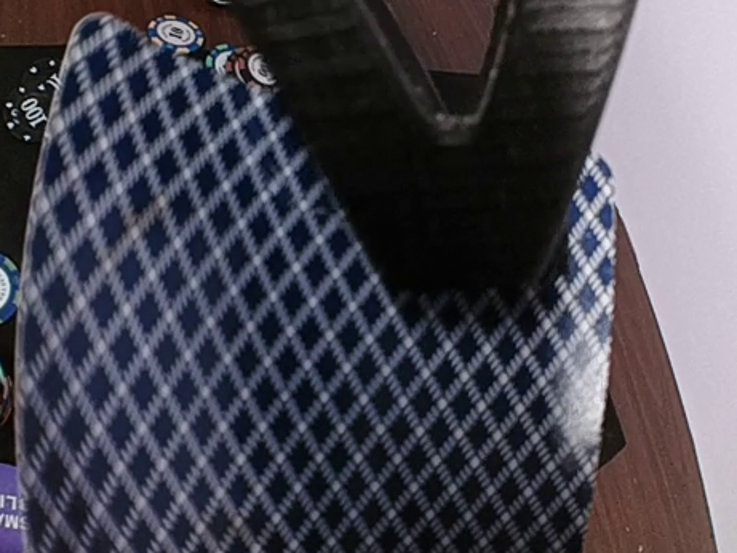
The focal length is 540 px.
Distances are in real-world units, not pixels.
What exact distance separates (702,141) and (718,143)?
0.019 meters

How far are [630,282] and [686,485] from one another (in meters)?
0.239

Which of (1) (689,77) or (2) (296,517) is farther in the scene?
(1) (689,77)

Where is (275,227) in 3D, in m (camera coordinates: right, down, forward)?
(-0.009, -0.005, 0.051)

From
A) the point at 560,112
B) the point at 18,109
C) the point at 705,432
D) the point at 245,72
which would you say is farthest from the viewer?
the point at 705,432

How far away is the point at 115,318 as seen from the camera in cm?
4.5

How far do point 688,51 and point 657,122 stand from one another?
3.40 inches

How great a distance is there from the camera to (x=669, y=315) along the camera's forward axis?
545mm

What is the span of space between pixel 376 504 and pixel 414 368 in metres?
0.015

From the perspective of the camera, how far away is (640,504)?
44.4cm

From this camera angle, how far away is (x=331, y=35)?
44 millimetres

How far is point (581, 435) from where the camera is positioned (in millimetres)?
57

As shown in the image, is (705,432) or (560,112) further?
(705,432)

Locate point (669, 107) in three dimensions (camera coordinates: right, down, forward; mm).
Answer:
(323, -181, 503)

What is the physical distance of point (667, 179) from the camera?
52.3 cm

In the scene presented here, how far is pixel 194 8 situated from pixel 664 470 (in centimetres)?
60.3

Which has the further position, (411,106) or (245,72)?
(245,72)

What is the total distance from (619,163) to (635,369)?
23.5 cm

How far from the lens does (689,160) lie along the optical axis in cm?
49.7

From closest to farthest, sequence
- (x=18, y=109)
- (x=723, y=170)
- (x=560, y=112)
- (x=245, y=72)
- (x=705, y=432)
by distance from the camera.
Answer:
(x=560, y=112)
(x=18, y=109)
(x=245, y=72)
(x=723, y=170)
(x=705, y=432)

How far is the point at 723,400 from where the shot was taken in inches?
19.76

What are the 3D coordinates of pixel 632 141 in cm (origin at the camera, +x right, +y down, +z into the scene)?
(29.6, -15.1, 54.7)

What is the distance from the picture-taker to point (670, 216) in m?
0.527
